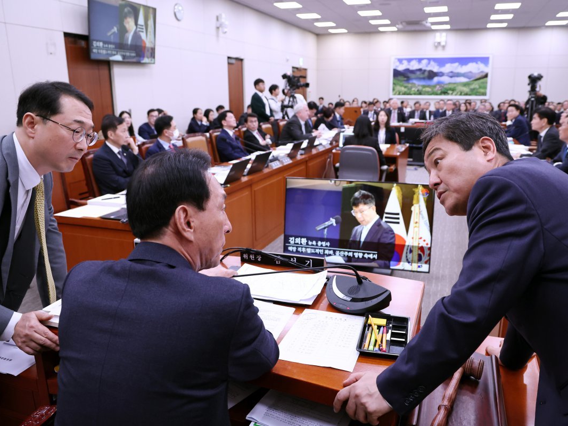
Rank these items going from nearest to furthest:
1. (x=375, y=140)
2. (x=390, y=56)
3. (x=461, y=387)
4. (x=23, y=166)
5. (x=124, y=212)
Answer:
(x=461, y=387), (x=23, y=166), (x=124, y=212), (x=375, y=140), (x=390, y=56)

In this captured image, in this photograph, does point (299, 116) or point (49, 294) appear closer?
point (49, 294)

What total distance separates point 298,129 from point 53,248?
16.6 ft

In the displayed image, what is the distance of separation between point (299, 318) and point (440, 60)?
1572 cm

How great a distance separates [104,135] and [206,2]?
6281 millimetres

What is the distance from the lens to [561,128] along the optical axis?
478 centimetres

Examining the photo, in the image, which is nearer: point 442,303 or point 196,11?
point 442,303

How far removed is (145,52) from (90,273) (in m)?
6.90

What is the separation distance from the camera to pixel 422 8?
10.6 metres

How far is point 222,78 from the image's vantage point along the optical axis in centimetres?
962

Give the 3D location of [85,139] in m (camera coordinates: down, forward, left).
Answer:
(-0.26, 1.56, 0.70)

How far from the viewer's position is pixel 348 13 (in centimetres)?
1150

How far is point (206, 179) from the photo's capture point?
101 centimetres

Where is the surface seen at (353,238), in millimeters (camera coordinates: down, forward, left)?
(125, 2102, -337)

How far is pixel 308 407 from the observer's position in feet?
3.63

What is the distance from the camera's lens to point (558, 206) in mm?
862

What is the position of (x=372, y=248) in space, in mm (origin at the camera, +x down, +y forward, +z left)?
(174, 2095, -431)

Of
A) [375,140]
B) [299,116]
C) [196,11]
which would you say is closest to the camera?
[375,140]

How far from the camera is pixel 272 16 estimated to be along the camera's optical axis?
464 inches

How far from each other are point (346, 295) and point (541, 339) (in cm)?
55

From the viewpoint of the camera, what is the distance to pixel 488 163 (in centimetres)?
106

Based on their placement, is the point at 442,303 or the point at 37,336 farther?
the point at 37,336

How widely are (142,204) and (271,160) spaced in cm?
348
